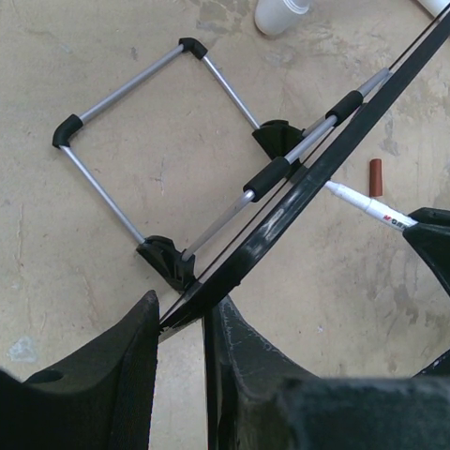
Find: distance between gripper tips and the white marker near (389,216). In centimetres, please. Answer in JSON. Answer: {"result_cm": 14.9}
